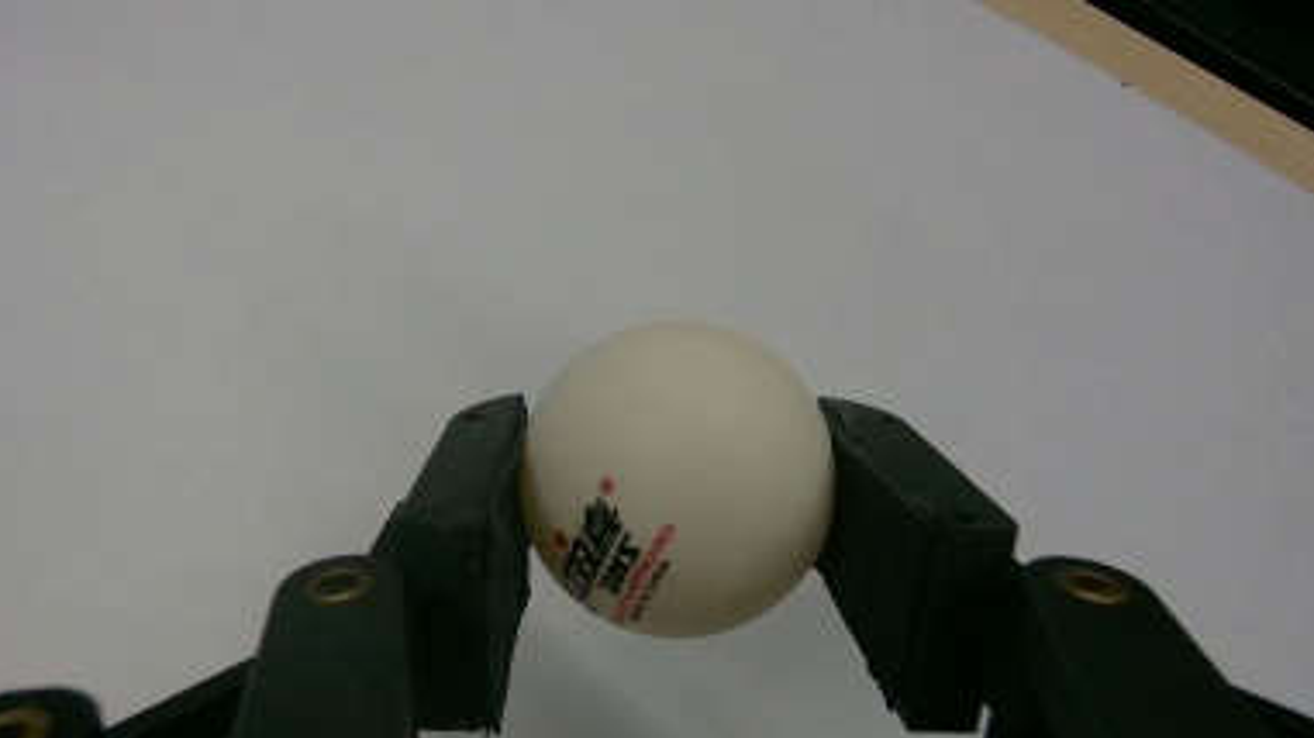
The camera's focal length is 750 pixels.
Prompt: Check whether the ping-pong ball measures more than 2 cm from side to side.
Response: Yes.

